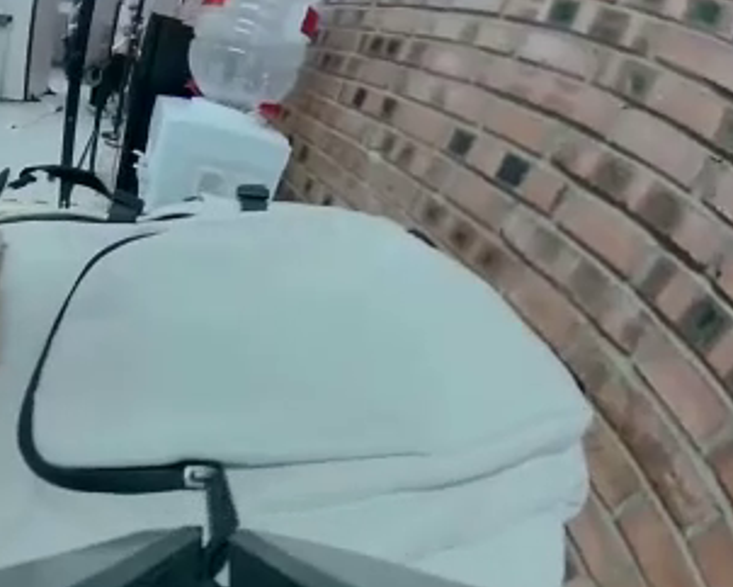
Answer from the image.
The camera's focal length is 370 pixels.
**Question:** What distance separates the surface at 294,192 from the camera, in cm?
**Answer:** About 97.5 cm.

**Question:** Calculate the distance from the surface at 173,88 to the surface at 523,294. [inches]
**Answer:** About 47.4 in.

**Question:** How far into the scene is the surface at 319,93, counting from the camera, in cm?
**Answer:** About 92.0 cm.

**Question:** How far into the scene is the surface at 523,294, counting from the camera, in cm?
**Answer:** About 51.1 cm.

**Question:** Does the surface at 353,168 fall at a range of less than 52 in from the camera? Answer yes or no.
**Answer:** Yes.

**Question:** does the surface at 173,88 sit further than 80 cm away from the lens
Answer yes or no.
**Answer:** Yes.

